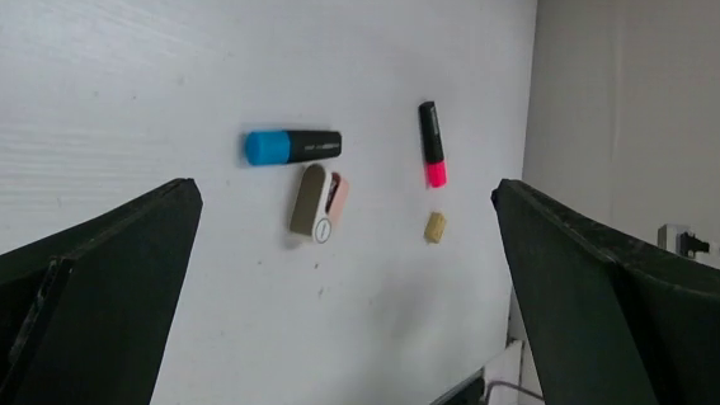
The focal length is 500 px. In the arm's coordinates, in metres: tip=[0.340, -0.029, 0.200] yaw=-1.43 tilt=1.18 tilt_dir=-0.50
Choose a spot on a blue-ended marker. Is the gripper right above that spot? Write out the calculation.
Blue-ended marker: at (266, 146)
Where the gripper would land: (57, 156)
Offset right in the image ~ 0.136 m
Offset up in the image ~ -0.003 m
Image right, in the arm's axes = (cos(yaw), sin(yaw)) = (cos(-1.43), sin(-1.43)) = (0.140, -0.990)
Image up, in the arm's axes = (-sin(yaw), cos(yaw)) = (0.990, 0.140)
Move = offset right * image right + offset up * image up = 0.136 * (0.140, -0.990) + (-0.003) * (0.990, 0.140) = (0.016, -0.135) m
New position = tip + move = (0.340, -0.029) + (0.016, -0.135) = (0.356, -0.164) m
Distance to move = sqrt(0.016**2 + (-0.135)**2) = 0.136 m
Lined up (within 0.02 m)? 0.136 >= 0.02, so no
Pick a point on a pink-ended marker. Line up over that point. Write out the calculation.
Pink-ended marker: at (429, 123)
Where the gripper would land: (57, 156)
Offset right in the image ~ 0.400 m
Offset up in the image ~ 0.005 m
Image right, in the arm's axes = (cos(yaw), sin(yaw)) = (cos(-1.43), sin(-1.43)) = (0.140, -0.990)
Image up, in the arm's axes = (-sin(yaw), cos(yaw)) = (0.990, 0.140)
Move = offset right * image right + offset up * image up = 0.400 * (0.140, -0.990) + 0.005 * (0.990, 0.140) = (0.061, -0.395) m
New position = tip + move = (0.340, -0.029) + (0.061, -0.395) = (0.401, -0.424) m
Distance to move = sqrt(0.061**2 + (-0.395)**2) = 0.400 m
Already lined up (within 0.02 m)? 0.400 >= 0.02, so no
